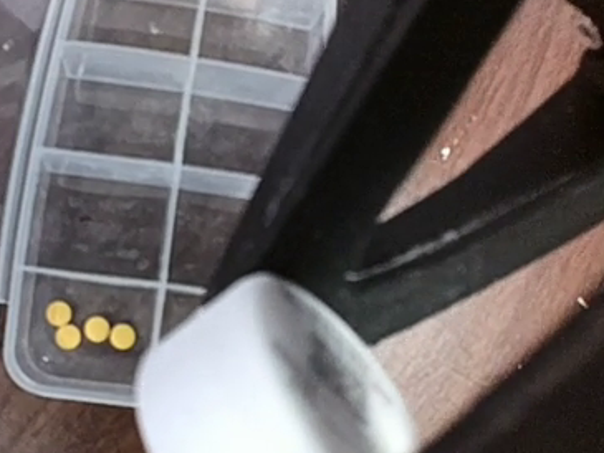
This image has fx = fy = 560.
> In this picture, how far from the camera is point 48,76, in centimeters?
12.6 cm
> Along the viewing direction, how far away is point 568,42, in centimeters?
17.9 cm
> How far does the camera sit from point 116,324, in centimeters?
12.3 cm
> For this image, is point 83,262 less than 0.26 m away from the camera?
yes
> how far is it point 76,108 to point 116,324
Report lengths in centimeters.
5.4 cm
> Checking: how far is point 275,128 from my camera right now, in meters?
0.141 m
